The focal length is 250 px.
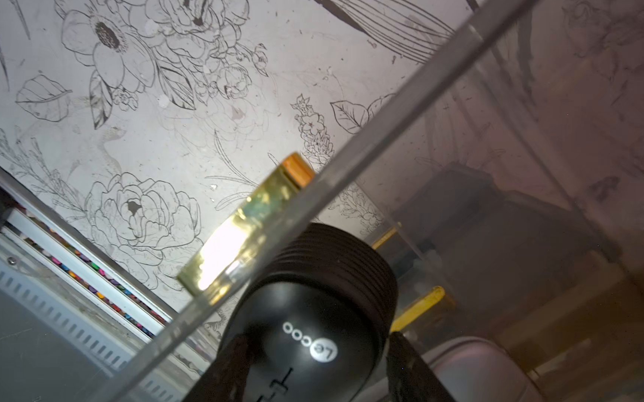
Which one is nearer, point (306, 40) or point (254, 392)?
point (254, 392)

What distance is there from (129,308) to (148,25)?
298 mm

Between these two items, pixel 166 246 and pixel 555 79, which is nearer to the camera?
pixel 555 79

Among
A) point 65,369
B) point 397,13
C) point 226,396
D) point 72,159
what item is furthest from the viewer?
point 65,369

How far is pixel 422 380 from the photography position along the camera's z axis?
0.070 meters

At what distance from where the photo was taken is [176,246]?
0.933ft

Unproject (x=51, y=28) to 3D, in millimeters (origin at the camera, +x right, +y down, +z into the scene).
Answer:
(-245, -145, 224)

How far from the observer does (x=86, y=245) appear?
287 millimetres

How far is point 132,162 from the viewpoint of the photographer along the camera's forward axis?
25.8cm

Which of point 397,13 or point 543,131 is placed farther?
point 543,131

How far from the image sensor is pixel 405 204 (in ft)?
0.870

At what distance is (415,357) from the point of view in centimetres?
7.9

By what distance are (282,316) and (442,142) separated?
0.735 feet

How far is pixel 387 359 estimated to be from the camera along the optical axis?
98 millimetres

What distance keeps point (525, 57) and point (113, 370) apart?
1.915ft

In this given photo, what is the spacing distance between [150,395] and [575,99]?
60.1cm

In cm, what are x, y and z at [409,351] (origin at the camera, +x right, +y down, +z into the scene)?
(2.8, 4.6, 8.1)

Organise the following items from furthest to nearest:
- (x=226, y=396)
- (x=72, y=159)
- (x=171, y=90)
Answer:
1. (x=72, y=159)
2. (x=171, y=90)
3. (x=226, y=396)

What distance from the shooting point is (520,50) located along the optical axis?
22.4cm

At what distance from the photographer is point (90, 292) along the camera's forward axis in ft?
0.999

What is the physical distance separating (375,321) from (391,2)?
23.7cm

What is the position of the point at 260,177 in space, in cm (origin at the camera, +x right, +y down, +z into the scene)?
(-6.4, -2.3, 26.0)

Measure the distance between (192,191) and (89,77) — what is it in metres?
0.133
